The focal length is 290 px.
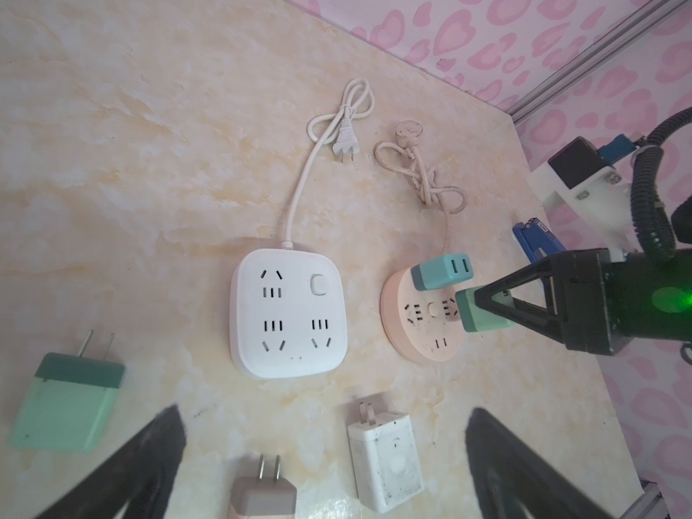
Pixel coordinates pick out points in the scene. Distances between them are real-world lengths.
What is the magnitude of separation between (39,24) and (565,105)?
87.3cm

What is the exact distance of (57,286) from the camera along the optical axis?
18.0cm

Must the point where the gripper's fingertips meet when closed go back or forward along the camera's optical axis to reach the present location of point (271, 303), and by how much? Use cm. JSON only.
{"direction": "forward", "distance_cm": 13.5}

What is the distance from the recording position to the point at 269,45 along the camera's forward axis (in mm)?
355

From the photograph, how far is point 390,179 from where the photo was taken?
0.405 meters

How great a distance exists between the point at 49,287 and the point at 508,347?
0.508 meters

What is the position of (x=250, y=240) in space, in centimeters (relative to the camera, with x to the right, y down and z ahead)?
(-9.1, -1.7, 26.6)

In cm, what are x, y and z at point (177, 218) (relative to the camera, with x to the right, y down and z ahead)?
(-14.4, -3.3, 23.6)

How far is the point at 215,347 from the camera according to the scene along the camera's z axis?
22.4cm

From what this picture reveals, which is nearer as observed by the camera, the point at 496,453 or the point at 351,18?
the point at 496,453

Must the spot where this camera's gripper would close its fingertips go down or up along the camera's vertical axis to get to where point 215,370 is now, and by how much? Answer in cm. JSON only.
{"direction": "down", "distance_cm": 3.0}

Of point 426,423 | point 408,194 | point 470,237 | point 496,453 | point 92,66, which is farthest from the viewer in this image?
point 470,237

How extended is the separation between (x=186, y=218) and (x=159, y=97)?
11.7 centimetres

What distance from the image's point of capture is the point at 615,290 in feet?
0.717

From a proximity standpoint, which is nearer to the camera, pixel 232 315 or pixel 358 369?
pixel 232 315

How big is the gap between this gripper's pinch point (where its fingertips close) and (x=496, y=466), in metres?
0.051

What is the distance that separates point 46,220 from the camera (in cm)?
18.6

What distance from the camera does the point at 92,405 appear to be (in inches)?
6.16

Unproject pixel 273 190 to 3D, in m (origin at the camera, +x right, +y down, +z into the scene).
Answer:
(-0.077, -0.067, 0.296)

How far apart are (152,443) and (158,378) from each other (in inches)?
6.01

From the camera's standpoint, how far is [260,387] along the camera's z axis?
234 millimetres

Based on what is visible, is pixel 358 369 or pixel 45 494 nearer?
pixel 45 494

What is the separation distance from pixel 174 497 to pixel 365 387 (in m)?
0.171

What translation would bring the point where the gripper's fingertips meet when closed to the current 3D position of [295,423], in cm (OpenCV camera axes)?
(-3.4, 7.8, 14.7)

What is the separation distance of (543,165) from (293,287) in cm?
22.8

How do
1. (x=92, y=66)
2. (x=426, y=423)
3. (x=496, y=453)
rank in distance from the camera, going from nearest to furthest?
(x=496, y=453) < (x=92, y=66) < (x=426, y=423)

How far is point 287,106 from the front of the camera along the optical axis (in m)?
0.342
